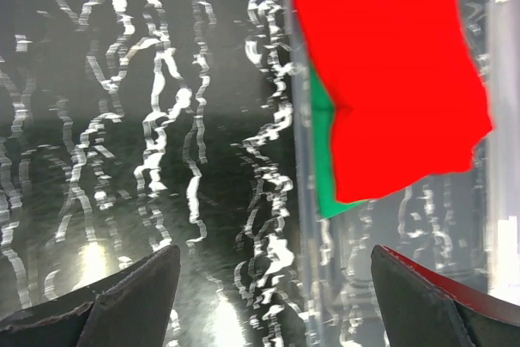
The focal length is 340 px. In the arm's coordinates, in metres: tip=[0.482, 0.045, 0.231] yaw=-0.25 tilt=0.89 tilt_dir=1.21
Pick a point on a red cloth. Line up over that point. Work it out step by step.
Red cloth: at (391, 59)
Going straight down, the gripper lands at: (249, 229)
Offset right in the picture ≈ 0.138 m
Offset up in the picture ≈ 0.170 m
Picture right, in the arm's axes = (cos(yaw), sin(yaw)) = (cos(-0.25), sin(-0.25)) = (0.969, -0.247)
Picture up, in the arm's axes = (-sin(yaw), cos(yaw)) = (0.247, 0.969)
Move = offset right × picture right + offset up × picture up = 0.138 × (0.969, -0.247) + 0.170 × (0.247, 0.969) = (0.176, 0.131) m
Target = tip + move = (0.482, 0.045) + (0.176, 0.131) = (0.658, 0.176) m
Length of the move = √(0.176² + 0.131²) = 0.219 m
Lined up already (within 0.02 m)? 0.219 ≥ 0.02, so no
